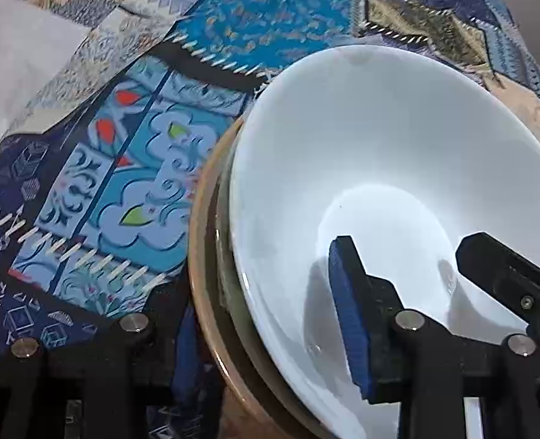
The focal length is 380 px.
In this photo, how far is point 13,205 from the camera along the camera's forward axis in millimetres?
191

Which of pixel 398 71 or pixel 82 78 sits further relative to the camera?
pixel 82 78

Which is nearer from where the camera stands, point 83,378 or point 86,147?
point 83,378

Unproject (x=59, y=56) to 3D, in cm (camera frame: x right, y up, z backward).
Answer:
(-27.3, 19.7, -39.9)

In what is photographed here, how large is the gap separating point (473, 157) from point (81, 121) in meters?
0.233

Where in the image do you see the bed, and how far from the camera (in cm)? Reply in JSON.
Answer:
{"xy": [125, 150], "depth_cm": 23.4}

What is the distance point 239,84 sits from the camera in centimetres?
29.4

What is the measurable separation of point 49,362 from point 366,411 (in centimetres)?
8.2

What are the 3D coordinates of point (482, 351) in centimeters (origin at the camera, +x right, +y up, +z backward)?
(4.8, -3.2, -7.4)

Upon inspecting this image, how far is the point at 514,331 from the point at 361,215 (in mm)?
80

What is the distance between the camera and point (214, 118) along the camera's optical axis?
0.267 metres

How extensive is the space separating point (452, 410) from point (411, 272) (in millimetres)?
91

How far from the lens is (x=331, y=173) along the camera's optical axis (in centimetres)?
13.9

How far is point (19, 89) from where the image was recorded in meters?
0.381

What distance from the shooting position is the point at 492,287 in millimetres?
123

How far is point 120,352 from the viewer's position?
0.072 m

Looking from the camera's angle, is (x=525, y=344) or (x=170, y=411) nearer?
(x=525, y=344)

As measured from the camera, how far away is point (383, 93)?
0.133m
